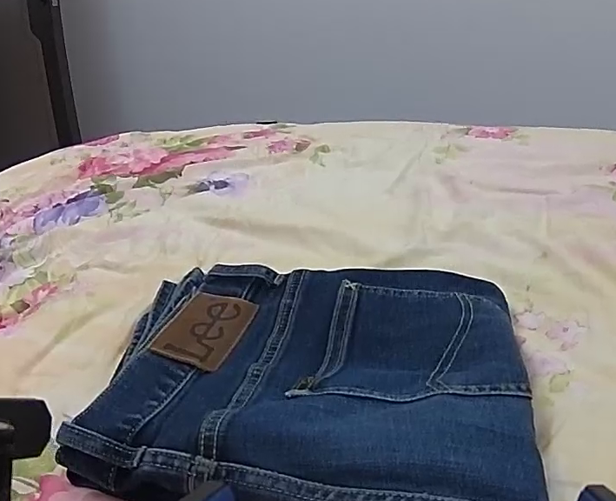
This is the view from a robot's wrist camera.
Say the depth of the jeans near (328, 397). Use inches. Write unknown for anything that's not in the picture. Around 13.5 inches.
